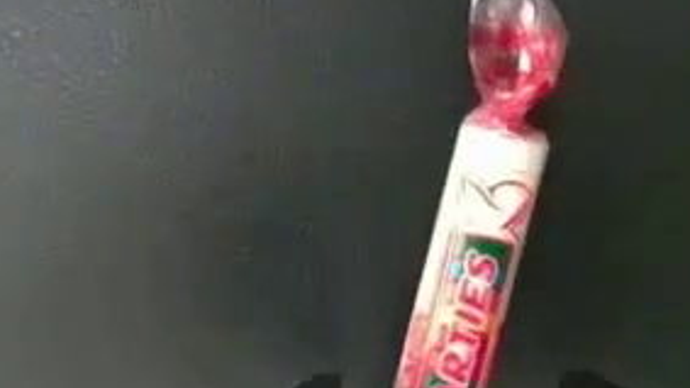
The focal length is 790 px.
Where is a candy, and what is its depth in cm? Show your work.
Location: (513, 18)
Edges: (412, 314), (497, 332)
Apparent size = √((497 − 412)² + (332 − 314)²) = 87 px
Physical size ≈ 1.3 cm
Distance = focal length × physical size ÷ apparent size = 790 × 1.3 ÷ 87 = 11.8 cm
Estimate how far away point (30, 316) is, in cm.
11.9
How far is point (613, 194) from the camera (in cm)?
12.1
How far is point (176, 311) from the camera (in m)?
0.121
